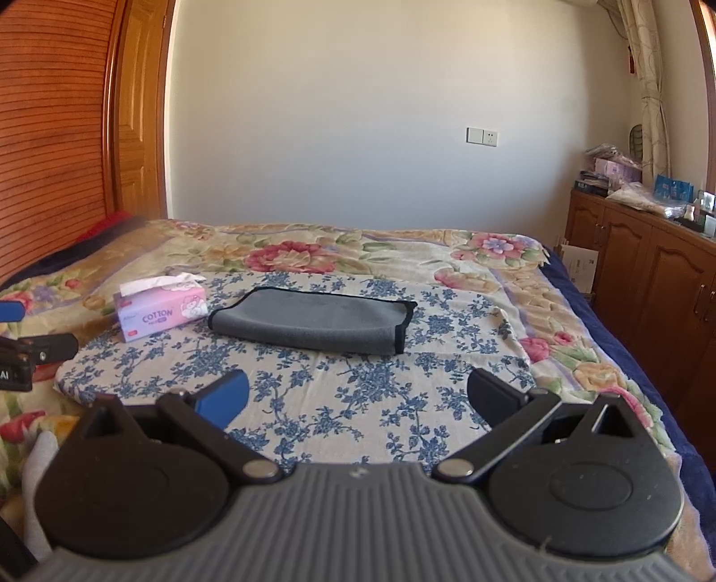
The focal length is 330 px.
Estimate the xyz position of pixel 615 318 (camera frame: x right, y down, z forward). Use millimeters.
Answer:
(1099, 104, 1118)

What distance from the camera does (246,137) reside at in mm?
1678

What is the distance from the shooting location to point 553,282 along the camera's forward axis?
77.9 centimetres

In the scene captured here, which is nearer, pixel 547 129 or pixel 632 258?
pixel 632 258

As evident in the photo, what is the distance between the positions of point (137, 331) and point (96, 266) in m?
0.45

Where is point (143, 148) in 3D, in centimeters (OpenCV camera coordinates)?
(-128.5, -86.1, 151.5)

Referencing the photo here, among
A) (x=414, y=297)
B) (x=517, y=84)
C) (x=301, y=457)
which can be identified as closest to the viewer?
(x=301, y=457)

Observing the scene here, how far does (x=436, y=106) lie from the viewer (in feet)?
4.92

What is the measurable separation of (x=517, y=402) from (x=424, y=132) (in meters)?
1.74

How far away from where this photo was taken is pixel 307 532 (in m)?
0.04

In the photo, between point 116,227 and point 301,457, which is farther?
point 116,227

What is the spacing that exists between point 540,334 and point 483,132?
54.43 inches

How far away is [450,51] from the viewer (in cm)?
135.4

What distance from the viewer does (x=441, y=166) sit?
1626 millimetres

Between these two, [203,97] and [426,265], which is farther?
[203,97]

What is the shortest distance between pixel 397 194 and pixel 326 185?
393 mm

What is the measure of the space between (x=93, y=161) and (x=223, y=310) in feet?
2.83

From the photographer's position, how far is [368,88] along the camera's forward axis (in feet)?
4.94

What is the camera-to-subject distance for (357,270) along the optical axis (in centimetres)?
81.6

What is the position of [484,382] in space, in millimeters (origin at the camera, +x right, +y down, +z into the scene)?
(44, 31, 110)

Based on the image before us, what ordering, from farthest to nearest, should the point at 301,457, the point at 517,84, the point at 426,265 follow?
the point at 517,84, the point at 426,265, the point at 301,457

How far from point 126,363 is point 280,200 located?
1.58 meters

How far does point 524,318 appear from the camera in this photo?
590mm
